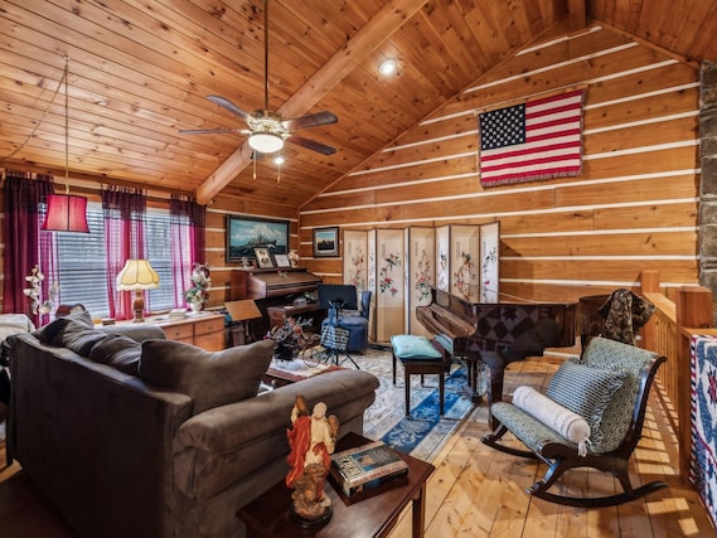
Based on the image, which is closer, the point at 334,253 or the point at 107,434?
the point at 107,434

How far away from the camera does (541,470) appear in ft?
7.93

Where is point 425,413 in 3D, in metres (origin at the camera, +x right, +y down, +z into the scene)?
(0.59, 1.30, 3.22)

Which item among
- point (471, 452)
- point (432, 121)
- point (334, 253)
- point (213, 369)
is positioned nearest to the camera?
point (213, 369)

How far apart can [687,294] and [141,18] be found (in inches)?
171

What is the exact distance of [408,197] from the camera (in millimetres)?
5790

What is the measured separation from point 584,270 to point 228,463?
4.66 m

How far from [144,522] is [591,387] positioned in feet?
7.81

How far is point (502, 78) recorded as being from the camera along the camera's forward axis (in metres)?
5.01

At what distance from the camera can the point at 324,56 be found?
149 inches

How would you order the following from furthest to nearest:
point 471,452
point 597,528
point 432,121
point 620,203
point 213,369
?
1. point 432,121
2. point 620,203
3. point 471,452
4. point 597,528
5. point 213,369

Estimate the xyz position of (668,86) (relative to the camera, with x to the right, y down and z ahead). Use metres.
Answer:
(3.41, -2.02, 4.08)

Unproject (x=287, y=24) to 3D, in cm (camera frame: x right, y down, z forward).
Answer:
(-66, -227, 328)

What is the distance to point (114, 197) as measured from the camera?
13.7ft

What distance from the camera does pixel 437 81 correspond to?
4914mm

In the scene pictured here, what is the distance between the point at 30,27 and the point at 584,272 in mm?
5834

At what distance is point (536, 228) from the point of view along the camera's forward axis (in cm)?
480

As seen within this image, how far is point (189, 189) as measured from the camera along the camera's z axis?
5018 mm

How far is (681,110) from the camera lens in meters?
4.03

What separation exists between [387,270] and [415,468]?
4245mm

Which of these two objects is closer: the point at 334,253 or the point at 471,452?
the point at 471,452

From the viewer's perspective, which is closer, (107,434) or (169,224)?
(107,434)

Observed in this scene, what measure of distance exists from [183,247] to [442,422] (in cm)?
403
